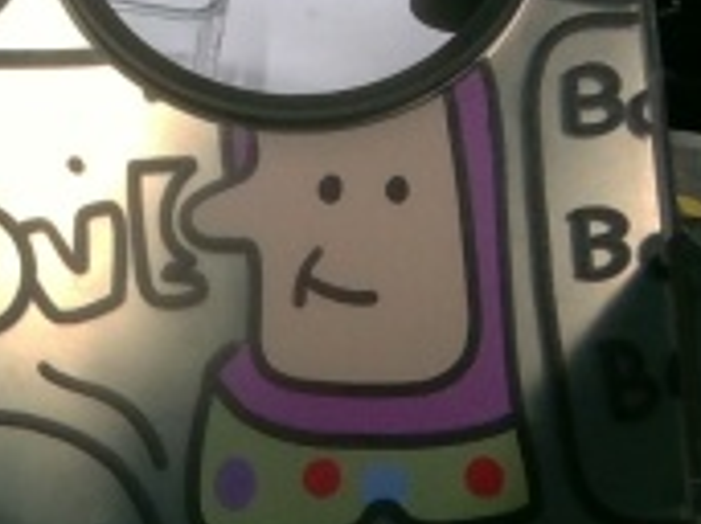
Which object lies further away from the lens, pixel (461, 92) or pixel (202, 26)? Pixel (202, 26)
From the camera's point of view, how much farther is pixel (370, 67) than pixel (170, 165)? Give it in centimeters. About 33.1 cm
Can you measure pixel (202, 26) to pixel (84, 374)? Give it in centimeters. About 21.9 cm
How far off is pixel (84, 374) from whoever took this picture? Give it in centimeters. About 7.7 cm
